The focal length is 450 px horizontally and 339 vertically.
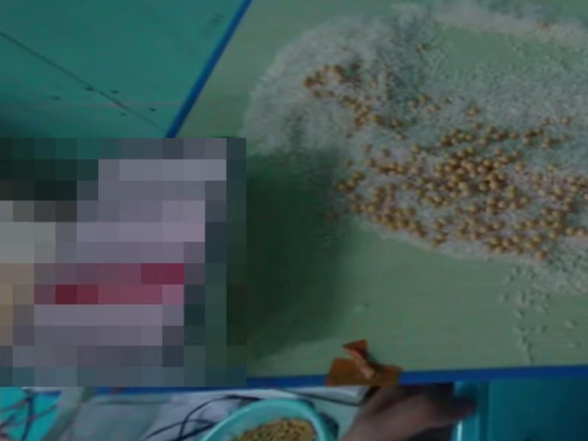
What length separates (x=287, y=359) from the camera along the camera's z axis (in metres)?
0.270

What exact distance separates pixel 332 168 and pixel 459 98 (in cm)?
10.5

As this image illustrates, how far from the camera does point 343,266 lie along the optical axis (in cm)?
28.0

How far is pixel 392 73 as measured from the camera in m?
0.323

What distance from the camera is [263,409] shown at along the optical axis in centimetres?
87.4

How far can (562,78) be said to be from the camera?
276 millimetres

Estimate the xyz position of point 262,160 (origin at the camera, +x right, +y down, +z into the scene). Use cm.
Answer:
(-2.0, -5.1, 33.3)

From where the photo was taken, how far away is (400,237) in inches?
10.59

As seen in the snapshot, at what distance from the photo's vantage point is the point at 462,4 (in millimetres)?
343

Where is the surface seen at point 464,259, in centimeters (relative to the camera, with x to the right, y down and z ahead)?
(8.4, 3.2, 24.8)

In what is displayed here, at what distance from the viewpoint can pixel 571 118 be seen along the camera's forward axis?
0.833 feet

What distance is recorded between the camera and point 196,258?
11.66 inches

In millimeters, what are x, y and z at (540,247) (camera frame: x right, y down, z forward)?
(121, 25, 227)
